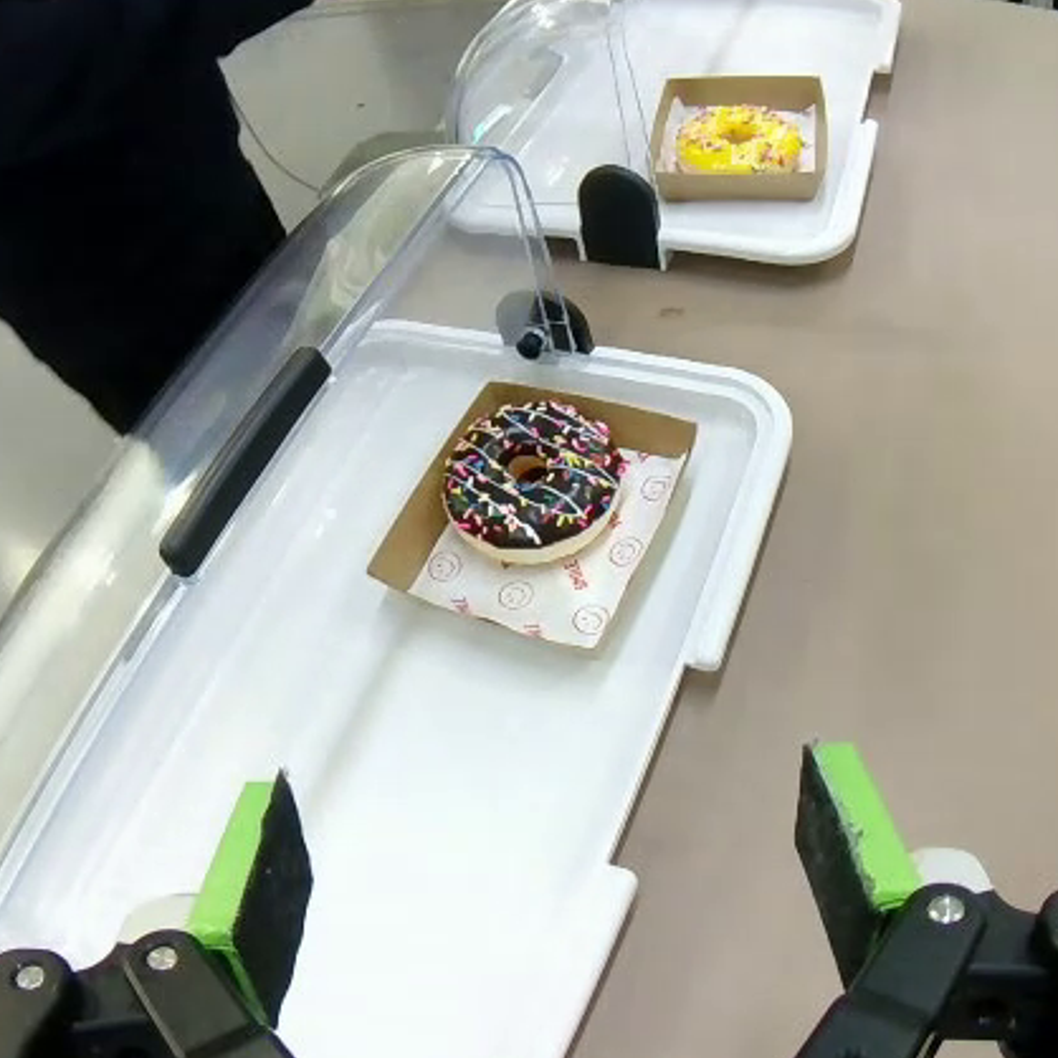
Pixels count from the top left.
[request] Seen from the wrist camera, is moving the yellow donut located at column 735, row 140 toward the sprinkled donut located at column 532, row 477 a move to the right or to the left?
[reply] Left.
[request] If the sprinkled donut located at column 532, row 477 were slid to the yellow donut located at column 735, row 140, which way would it move in the image, down or up?
[reply] Up.
[request] width of the sprinkled donut located at column 532, row 477 less than 40mm? Answer yes or no.
[reply] No.
